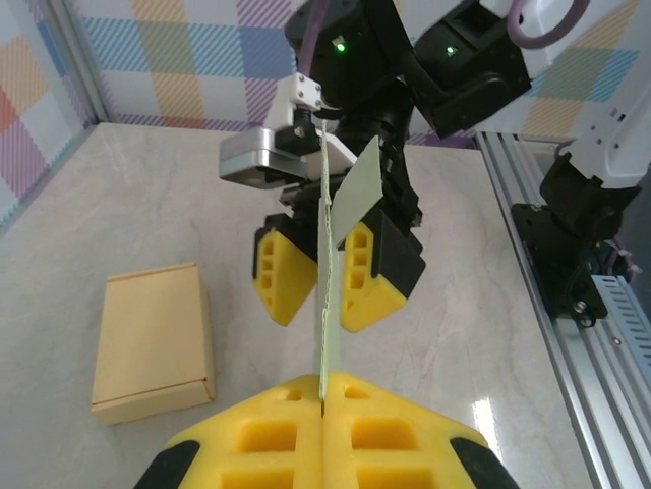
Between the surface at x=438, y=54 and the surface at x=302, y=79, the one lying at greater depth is the surface at x=438, y=54.
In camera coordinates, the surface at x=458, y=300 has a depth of 49.5 cm.
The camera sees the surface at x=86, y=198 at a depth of 60.0 cm.
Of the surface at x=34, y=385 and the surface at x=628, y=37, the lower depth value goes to the surface at x=34, y=385.
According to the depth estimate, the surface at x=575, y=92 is 69.8 cm from the camera.
